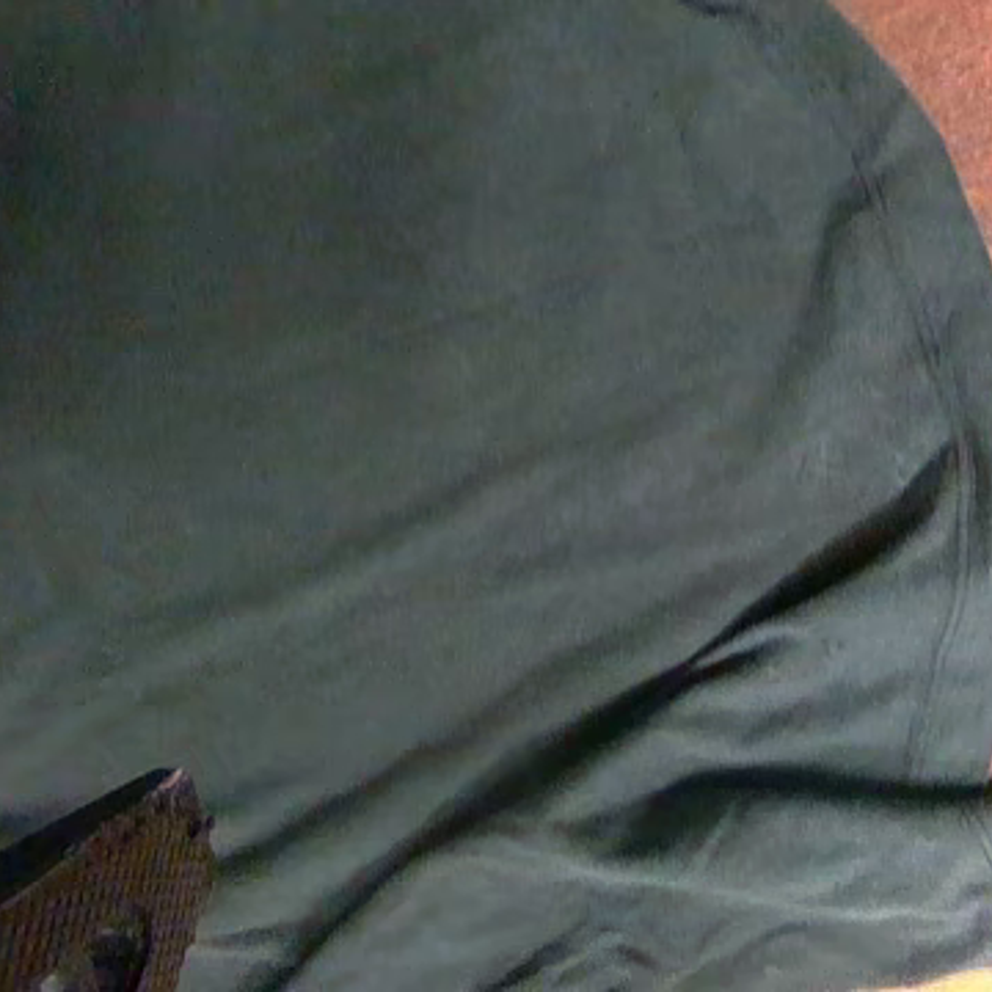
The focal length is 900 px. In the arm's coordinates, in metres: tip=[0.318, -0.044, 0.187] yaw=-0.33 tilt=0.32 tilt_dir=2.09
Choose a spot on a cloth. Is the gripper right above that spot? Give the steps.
Cloth: at (389, 453)
Where the gripper would land: (777, 470)
Gap right in the picture ≈ -0.135 m
Gap up in the picture ≈ -0.001 m
Picture right, in the arm's axes = (cos(yaw), sin(yaw)) = (cos(-0.33), sin(-0.33)) = (0.946, -0.324)
Picture up, in the arm's axes = (-sin(yaw), cos(yaw)) = (0.324, 0.946)
Move = gap right × picture right + gap up × picture up = -0.135 × (0.946, -0.324) + (-0.001) × (0.324, 0.946) = (-0.128, 0.043) m
Goal = tip + move = (0.318, -0.044) + (-0.128, 0.043) = (0.190, -0.001) m
Length of the move = √((-0.128)² + 0.043²) = 0.135 m
Lined up (within 0.02 m)? 0.135 ≥ 0.02, so no
